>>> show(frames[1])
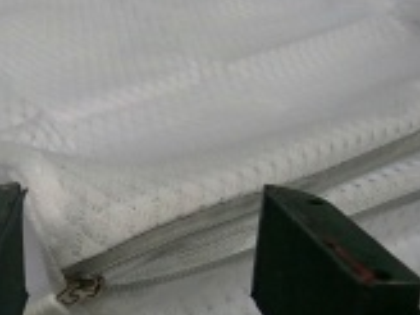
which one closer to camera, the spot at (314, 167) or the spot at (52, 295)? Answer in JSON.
{"value": "spot at (52, 295)"}
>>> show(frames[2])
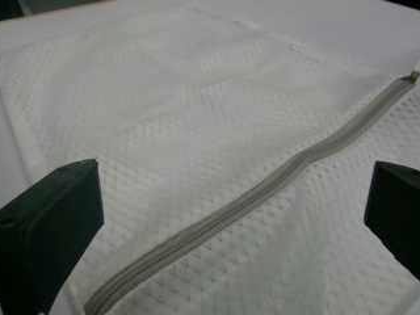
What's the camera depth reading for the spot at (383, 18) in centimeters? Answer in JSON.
{"value_cm": 37.0}
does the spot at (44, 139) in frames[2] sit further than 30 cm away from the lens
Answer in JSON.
{"value": false}
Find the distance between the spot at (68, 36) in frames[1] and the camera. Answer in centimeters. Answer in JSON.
{"value_cm": 27.6}
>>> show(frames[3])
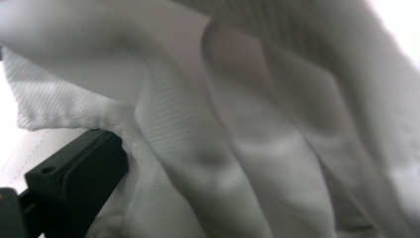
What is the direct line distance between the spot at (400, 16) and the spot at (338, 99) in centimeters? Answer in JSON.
{"value_cm": 4.1}
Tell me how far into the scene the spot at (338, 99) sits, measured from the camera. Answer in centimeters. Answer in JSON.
{"value_cm": 9.4}
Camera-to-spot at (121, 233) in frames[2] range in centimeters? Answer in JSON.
{"value_cm": 15.4}
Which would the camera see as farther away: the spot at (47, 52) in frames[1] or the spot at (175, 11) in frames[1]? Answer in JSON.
{"value": "spot at (175, 11) in frames[1]"}
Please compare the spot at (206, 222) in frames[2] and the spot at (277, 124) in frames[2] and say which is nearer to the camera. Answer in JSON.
{"value": "spot at (206, 222) in frames[2]"}
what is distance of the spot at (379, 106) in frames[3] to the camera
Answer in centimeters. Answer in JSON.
{"value_cm": 9.1}
